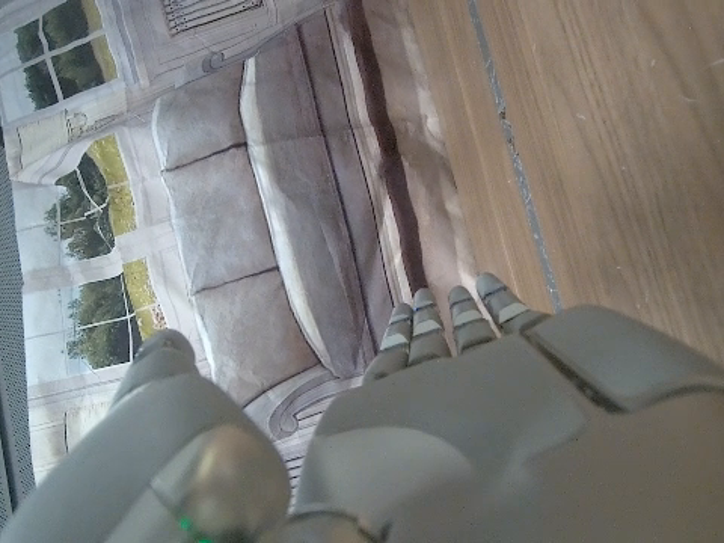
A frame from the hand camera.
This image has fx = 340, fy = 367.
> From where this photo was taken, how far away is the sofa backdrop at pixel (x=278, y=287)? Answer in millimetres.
542 mm
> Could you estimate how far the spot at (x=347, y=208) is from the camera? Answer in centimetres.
55.3 cm
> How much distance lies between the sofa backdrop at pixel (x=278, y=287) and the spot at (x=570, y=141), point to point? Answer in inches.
17.3 in
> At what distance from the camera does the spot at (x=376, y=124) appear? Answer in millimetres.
568 mm
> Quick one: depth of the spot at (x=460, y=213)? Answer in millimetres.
548 mm
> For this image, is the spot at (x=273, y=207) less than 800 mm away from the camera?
yes
